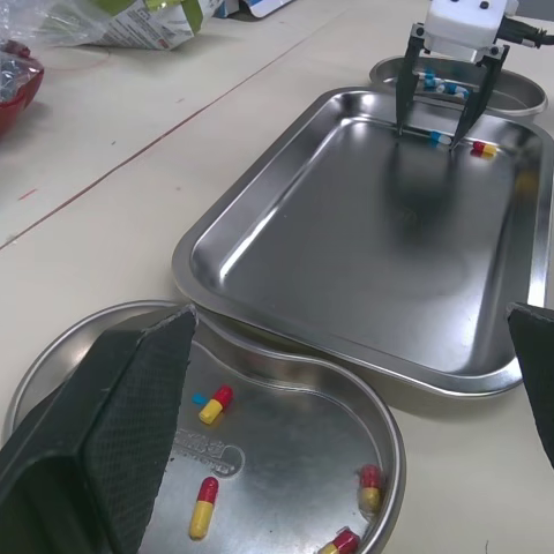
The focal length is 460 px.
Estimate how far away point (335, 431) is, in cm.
21.5
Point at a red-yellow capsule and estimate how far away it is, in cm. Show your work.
Location: (221, 401)
Edge pixels: (203, 422), (230, 389)
Span in the image = sqrt((230 - 203)**2 + (422 - 389)**2) = 43 px
Actual span ~ 2.0 cm
Depth = focal length * actual span / span in the image = 460 * 2.0 / 43 = 21.4 cm
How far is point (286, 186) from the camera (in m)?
0.355
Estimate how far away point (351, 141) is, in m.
0.411
